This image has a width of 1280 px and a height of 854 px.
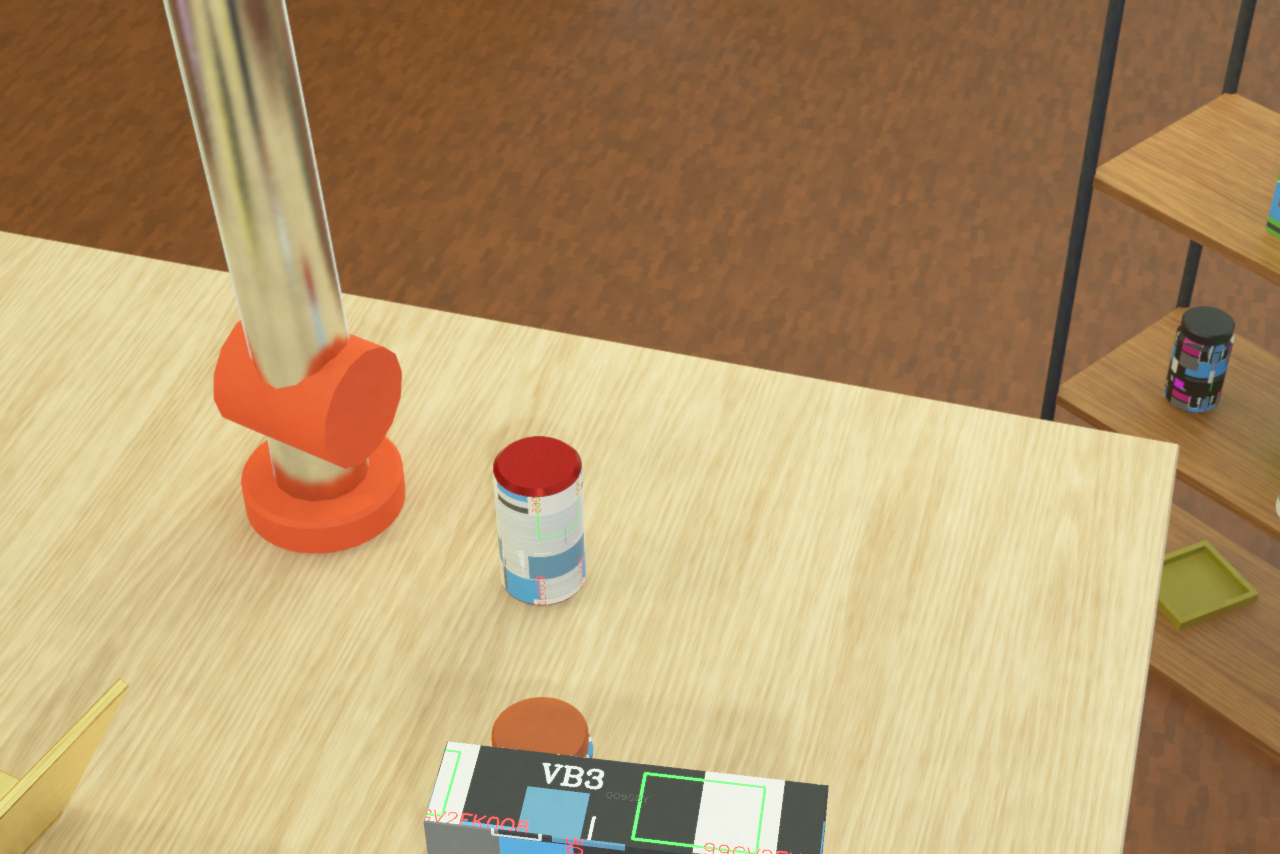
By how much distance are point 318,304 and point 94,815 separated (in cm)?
39.1

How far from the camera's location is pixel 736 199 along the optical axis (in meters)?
3.115

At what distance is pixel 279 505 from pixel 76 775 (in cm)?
31.4

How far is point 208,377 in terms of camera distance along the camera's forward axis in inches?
67.68

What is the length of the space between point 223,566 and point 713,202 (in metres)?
1.693

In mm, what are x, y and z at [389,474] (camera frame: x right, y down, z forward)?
(-200, 38, 1570)

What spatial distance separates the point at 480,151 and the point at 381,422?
5.767ft

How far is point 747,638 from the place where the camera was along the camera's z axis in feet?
4.857

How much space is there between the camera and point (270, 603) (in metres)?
1.512

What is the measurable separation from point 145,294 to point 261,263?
18.30 inches

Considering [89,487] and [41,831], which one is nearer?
[41,831]

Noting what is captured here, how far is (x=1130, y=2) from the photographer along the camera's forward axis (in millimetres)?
3579

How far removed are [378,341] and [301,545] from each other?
27.4 cm

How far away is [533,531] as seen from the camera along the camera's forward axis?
1.451 m

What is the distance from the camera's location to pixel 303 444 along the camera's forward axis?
58.43 inches

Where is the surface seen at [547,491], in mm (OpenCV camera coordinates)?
(-67, 47, 1429)

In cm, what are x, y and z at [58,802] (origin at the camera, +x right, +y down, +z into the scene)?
(-38.7, 25.0, 131.0)

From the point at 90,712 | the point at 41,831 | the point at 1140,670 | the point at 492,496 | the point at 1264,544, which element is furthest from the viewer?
the point at 1264,544

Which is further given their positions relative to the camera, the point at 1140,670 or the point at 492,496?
the point at 492,496

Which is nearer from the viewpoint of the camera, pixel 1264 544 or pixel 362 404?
pixel 362 404

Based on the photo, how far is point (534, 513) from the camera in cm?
143.9

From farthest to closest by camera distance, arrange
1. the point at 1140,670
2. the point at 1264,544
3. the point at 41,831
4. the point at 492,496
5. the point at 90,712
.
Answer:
the point at 1264,544
the point at 492,496
the point at 1140,670
the point at 41,831
the point at 90,712

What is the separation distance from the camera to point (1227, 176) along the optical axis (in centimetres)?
206.5
